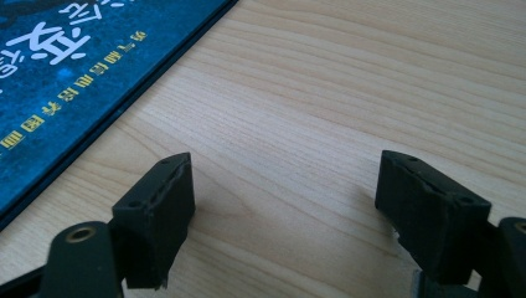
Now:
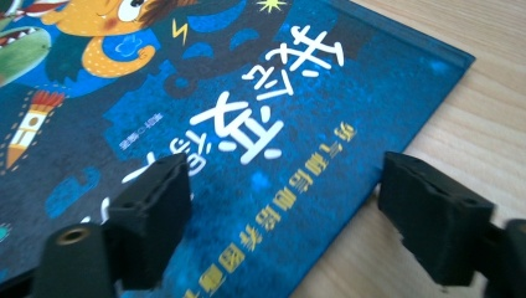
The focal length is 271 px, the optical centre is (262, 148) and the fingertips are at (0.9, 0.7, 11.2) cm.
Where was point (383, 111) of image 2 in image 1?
[170, 21]
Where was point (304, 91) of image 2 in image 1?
[110, 15]
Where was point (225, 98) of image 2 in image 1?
[41, 26]
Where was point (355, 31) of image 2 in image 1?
out of view
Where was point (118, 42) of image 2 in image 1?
out of view
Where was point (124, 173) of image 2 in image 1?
out of view
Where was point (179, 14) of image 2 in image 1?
out of view
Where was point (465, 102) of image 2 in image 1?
[238, 16]
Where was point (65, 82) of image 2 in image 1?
out of view
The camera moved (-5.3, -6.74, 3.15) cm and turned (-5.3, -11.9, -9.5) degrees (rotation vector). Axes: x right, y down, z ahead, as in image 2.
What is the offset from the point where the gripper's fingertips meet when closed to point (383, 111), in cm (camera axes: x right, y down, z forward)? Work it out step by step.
Match in image 1: (170, 21)
Lens distortion: small
Without the rotation = (170, 21) rotated by (5.3, 11.9, 9.5) degrees = (250, -14)
Shift in x = 250 - 383 = -133 px
Pixels from centre = 250 - 262 = -12 px
Depth = (focal length * move right - pixels from centre * move ahead) / shift = (271 * (-5.3) - (-12) * 3.15) / (-133) = (-1436.3 - (-37.8)) / (-133) = -1398.5 / (-133) = 10.5 cm
Right of the camera = (x - centre x) * depth / focal length = (383 - 262) * 10.5 / 271 = 4.7 cm
Down from the camera = (y - centre y) * depth / focal length = (111 - 148) * 10.5 / 271 = -1.4 cm
From the fingertips = (right, down, depth) - fingertips = (4.7, -1.4, 10.5) - (0.9, 0.7, 11.2) = (3.8, -2.1, -0.7) cm
Between the fingers? no
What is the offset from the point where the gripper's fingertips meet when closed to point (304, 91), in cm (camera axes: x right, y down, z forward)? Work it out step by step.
Match in image 1: (110, 15)
Lens distortion: small
Without the rotation = (110, 15) rotated by (5.3, 11.9, 9.5) degrees = (196, -24)
Shift in y = -24 - 91 = -115 px
Pixels from centre = -24 - 148 = -172 px
Depth = (focal length * move down - pixels from centre * move ahead) / shift = (271 * (-6.74) - (-172) * 3.15) / (-115) = (-1826.54 - (-541.8)) / (-115) = -1284.74 / (-115) = 11.2 cm
Right of the camera = (x - centre x) * depth / focal length = (304 - 262) * 11.2 / 271 = 1.7 cm
Down from the camera = (y - centre y) * depth / focal length = (91 - 148) * 11.2 / 271 = -2.4 cm
From the fingertips = (right, down, depth) - fingertips = (1.7, -2.4, 11.2) - (0.9, 0.7, 11.2) = (0.8, -3.1, 0.0) cm
Between the fingers? no
